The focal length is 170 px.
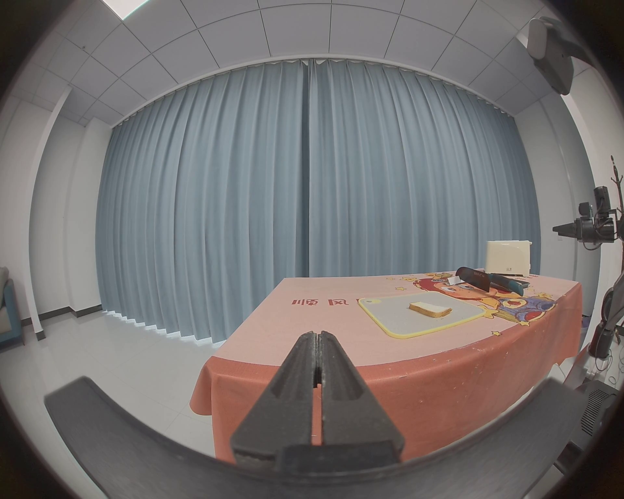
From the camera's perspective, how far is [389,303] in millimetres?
382

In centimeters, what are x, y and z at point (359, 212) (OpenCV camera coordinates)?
(35.5, -27.9, 122.9)

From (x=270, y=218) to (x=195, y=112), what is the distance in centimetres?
149.4

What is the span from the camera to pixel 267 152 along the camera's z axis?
1223 mm

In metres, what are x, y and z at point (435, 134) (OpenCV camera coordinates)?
(1.158, -1.085, 1.180)

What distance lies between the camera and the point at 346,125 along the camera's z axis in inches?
47.58

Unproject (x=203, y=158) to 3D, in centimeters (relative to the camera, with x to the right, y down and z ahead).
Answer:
(-97.2, -82.1, 124.6)

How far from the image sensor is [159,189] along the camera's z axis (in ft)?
4.14

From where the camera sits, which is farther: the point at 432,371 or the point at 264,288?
the point at 264,288

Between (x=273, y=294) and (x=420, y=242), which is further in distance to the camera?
(x=420, y=242)

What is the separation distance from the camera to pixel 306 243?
124.0 cm

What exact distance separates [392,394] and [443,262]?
4.980 feet

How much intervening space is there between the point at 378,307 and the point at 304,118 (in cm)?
152.3

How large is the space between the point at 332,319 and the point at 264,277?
1.04 meters

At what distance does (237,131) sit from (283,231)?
3.301 feet

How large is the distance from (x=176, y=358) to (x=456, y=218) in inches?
105.50

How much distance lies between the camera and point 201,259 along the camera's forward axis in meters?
1.28

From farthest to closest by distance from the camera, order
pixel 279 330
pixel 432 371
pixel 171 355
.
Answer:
1. pixel 171 355
2. pixel 279 330
3. pixel 432 371

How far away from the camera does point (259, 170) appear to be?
1.24m

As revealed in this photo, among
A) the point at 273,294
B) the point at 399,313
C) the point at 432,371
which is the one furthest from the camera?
the point at 273,294

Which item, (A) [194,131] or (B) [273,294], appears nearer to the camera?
(B) [273,294]

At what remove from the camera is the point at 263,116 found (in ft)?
4.01

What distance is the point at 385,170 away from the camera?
47.19 inches
